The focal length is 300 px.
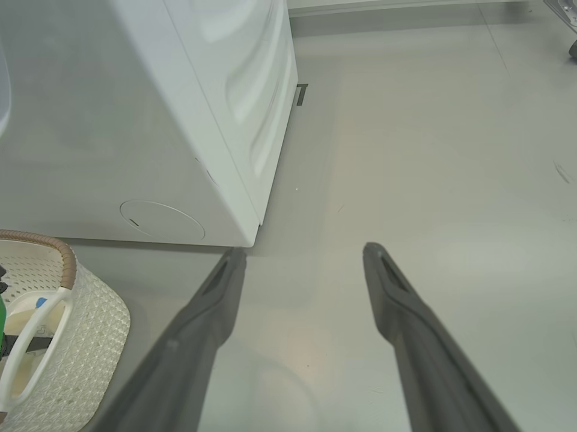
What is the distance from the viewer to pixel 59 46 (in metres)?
0.197

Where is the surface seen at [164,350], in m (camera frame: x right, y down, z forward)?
(-0.028, 0.031, 0.069)

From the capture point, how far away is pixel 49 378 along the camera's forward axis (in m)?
0.293

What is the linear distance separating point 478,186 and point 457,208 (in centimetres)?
5.8

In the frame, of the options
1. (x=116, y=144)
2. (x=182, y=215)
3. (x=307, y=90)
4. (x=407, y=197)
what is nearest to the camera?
(x=116, y=144)

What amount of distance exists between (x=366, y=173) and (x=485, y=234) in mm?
204

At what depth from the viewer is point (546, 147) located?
1.553 ft

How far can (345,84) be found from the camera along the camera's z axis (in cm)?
65.8

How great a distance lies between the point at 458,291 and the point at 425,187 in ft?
0.570

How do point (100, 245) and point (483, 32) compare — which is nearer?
point (100, 245)

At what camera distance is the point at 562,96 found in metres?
0.533

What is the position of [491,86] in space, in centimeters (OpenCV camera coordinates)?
(41.8, -26.9, 58.1)

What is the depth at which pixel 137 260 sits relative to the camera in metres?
0.488

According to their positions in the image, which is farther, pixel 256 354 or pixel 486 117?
pixel 486 117

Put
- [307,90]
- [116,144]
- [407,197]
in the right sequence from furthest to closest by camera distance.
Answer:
[307,90] > [407,197] > [116,144]

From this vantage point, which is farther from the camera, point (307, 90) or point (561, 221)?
point (307, 90)

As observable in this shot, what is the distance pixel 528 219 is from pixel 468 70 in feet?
1.277

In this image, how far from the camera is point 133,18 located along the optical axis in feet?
0.655

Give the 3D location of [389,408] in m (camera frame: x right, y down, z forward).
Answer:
(0.111, 0.211, 0.318)

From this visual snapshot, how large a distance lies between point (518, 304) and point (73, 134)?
0.519m

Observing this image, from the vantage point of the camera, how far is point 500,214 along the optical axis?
42.1 cm

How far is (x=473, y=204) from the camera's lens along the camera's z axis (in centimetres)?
43.8
